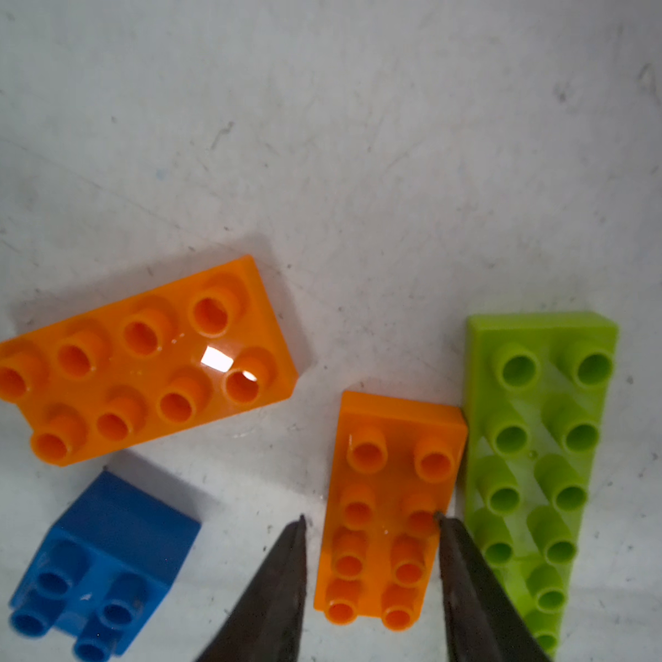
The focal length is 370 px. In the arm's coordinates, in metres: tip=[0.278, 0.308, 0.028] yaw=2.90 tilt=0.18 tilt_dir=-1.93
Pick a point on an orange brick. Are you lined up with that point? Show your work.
Orange brick: at (389, 566)
Where the gripper would land: (378, 533)
Gap right in the picture ≈ 0.004 m
Gap up in the picture ≈ -0.010 m
Picture right, in the arm's axes = (cos(yaw), sin(yaw)) = (cos(2.90), sin(2.90)) = (-0.971, 0.239)
Picture up, in the arm's axes = (-sin(yaw), cos(yaw)) = (-0.239, -0.971)
Move = gap right × picture right + gap up × picture up = 0.004 × (-0.971, 0.239) + (-0.010) × (-0.239, -0.971) = (-0.001, 0.011) m
Goal = tip + move = (0.278, 0.308) + (-0.001, 0.011) = (0.277, 0.319) m
Length of the move = √((-0.001)² + 0.011²) = 0.011 m
Lined up (within 0.02 m)? 0.011 < 0.02, so yes
